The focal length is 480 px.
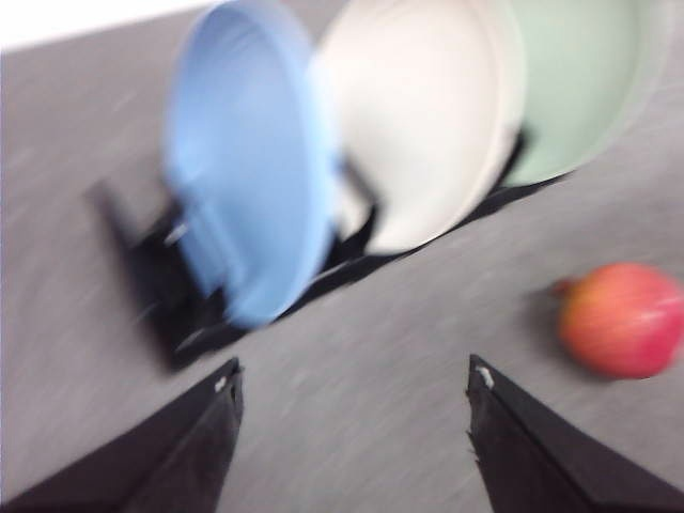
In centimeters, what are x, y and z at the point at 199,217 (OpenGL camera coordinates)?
(-12.2, 3.0, -37.7)

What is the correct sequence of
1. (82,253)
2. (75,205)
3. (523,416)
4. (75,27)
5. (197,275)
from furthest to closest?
1. (75,27)
2. (75,205)
3. (82,253)
4. (197,275)
5. (523,416)

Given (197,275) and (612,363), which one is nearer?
(612,363)

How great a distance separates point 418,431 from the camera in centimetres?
33.0

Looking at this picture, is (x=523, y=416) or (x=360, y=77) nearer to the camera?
(x=523, y=416)

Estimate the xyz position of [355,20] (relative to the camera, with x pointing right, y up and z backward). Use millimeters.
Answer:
(-1, 194, -402)

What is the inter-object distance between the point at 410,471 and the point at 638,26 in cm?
37.4

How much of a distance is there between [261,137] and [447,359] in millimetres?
213

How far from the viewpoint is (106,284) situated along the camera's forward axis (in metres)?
0.388

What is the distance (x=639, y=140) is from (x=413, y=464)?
0.450m

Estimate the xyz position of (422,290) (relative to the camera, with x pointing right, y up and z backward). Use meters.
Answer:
(0.056, -0.029, -0.404)

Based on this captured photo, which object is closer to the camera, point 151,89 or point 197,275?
point 197,275

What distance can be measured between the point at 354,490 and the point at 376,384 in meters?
0.071

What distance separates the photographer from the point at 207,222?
0.375 metres

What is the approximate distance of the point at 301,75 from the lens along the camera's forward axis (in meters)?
0.250

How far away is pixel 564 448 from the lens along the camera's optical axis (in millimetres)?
84

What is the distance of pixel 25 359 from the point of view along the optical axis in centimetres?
34.6

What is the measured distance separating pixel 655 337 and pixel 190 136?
14.35 inches

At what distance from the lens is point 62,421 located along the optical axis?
0.322 meters

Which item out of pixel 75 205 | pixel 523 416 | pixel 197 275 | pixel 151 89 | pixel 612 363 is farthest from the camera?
pixel 151 89

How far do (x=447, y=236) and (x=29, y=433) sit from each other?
1.143 ft

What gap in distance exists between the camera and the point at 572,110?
429 mm

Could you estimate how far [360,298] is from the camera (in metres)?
0.395
